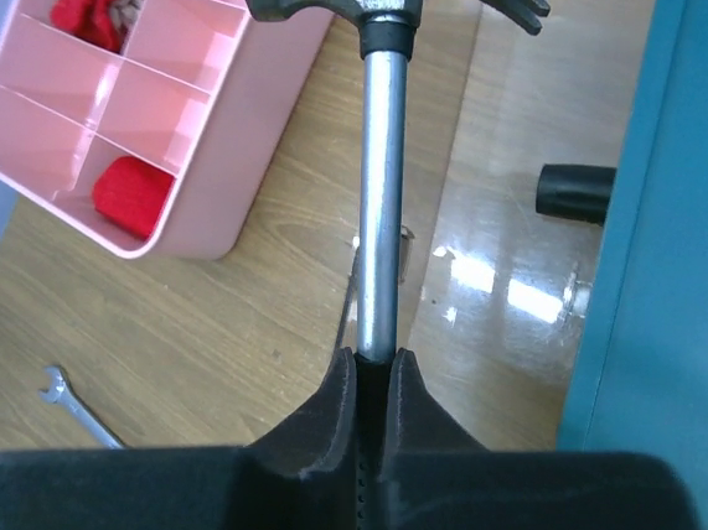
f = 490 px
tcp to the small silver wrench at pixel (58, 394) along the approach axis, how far The small silver wrench at pixel (58, 394) is 14.4 centimeters ahead.
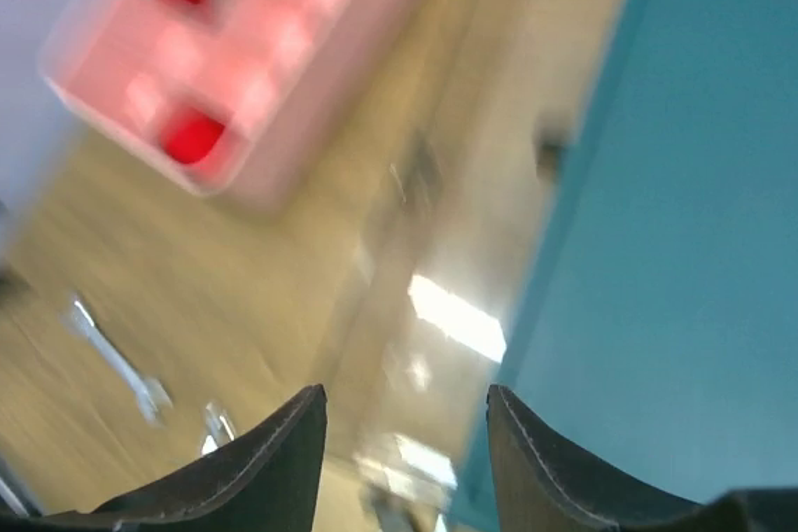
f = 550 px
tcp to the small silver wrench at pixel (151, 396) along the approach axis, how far The small silver wrench at pixel (151, 396) is 19.3 centimeters ahead.
